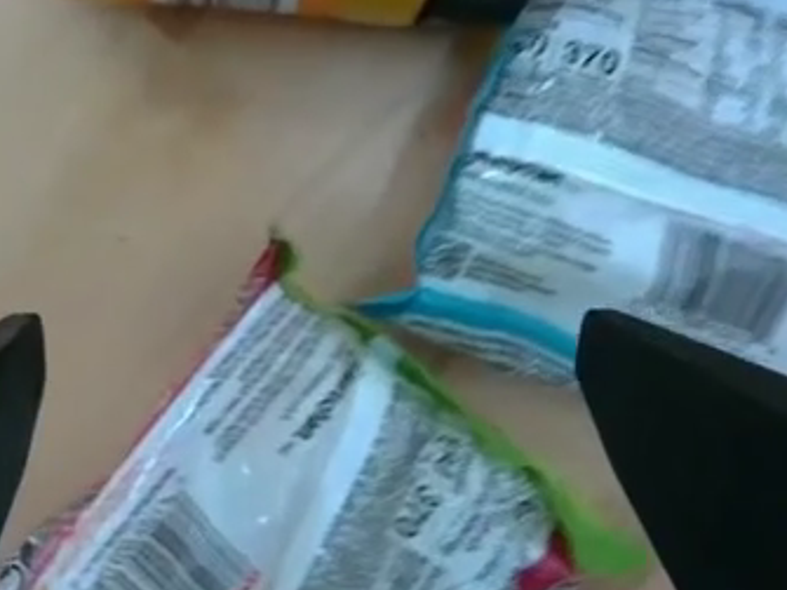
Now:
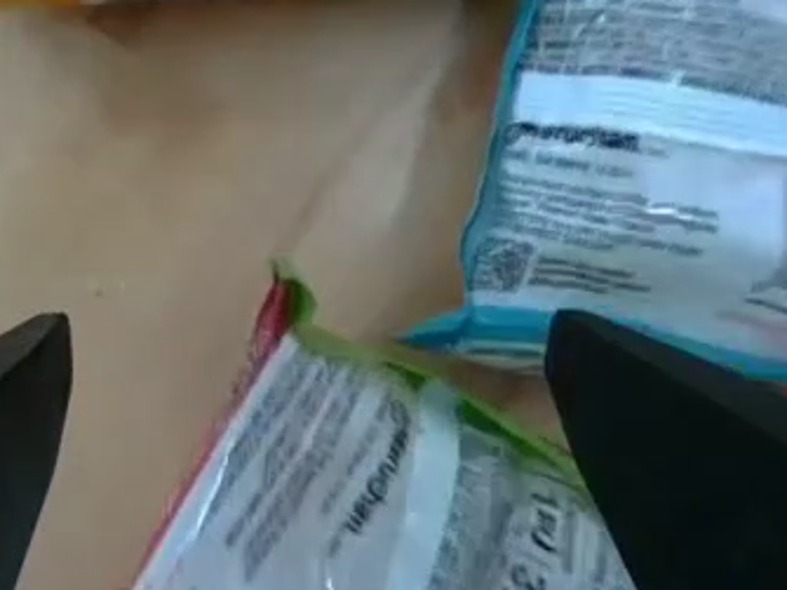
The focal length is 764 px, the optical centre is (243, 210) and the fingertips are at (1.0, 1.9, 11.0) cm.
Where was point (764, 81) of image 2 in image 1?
[662, 148]
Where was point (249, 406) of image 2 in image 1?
[237, 332]
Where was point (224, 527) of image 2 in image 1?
[205, 420]
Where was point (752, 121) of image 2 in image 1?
[649, 177]
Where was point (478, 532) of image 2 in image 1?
[395, 454]
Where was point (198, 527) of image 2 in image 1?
[185, 418]
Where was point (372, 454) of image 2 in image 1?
[325, 383]
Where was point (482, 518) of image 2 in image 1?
[401, 444]
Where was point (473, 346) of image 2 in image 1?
[413, 319]
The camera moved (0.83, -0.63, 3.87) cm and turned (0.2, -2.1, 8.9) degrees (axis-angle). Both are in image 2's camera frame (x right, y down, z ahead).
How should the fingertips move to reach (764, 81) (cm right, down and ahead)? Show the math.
Same point in image 1: (662, 148)
Lens distortion: small
Corrected for the turn = (662, 148) rotated by (-0.2, 2.1, -8.9) degrees = (684, 82)
Parallax in x = 684 - 764 = -80 px
Pixels from centre = 684 - 243 = 441 px
Depth = (focal length * move right - pixels from centre * move ahead) / parallax = (764 * 0.83 - 441 * 3.87) / (-80) = (634.12 - 1706.67) / (-80) = -1072.55 / (-80) = 13.4 cm
Right of the camera = (x - centre x) * depth / focal length = (764 - 243) * 13.4 / 764 = 9.1 cm
Down from the camera = (y - centre y) * depth / focal length = (81 - 210) * 13.4 / 764 = -2.3 cm
From the fingertips = (right, down, depth) - fingertips = (9.1, -2.3, 13.4) - (1.0, 1.9, 11.0) = (8.1, -4.2, 2.4) cm
Between the fingers? no
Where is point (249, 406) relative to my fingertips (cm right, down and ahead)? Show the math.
Same point in image 1: (237, 332)
Lens distortion: small
Corrected for the turn = (237, 332) rotated by (-0.2, 2.1, -8.9) degrees = (284, 332)
Parallax in y = 332 - 406 = -74 px
Pixels from centre = 332 - 210 = 122 px
Depth = (focal length * move down - pixels from centre * move ahead) / parallax = (764 * (-0.63) - 122 * 3.87) / (-74) = (-481.32 - 472.14) / (-74) = -953.46 / (-74) = 12.9 cm
Right of the camera = (x - centre x) * depth / focal length = (249 - 243) * 12.9 / 764 = 0.1 cm
Down from the camera = (y - centre y) * depth / focal length = (406 - 210) * 12.9 / 764 = 3.3 cm
From the fingertips = (right, down, depth) - fingertips = (0.1, 3.3, 12.9) - (1.0, 1.9, 11.0) = (-0.9, 1.4, 1.9) cm
Between the fingers? no
